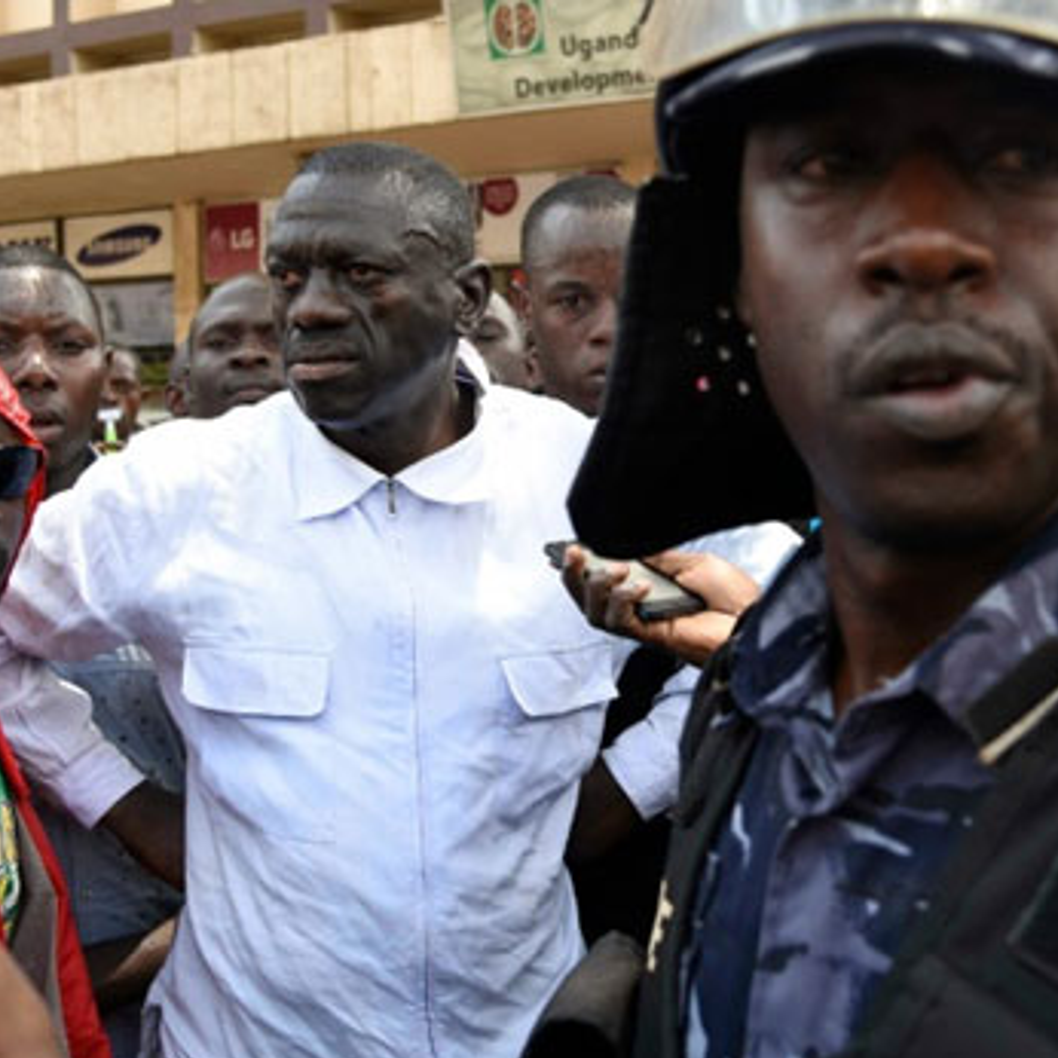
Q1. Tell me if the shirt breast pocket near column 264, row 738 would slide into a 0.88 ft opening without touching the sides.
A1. Yes

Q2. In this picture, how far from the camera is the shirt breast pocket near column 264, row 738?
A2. About 7 ft

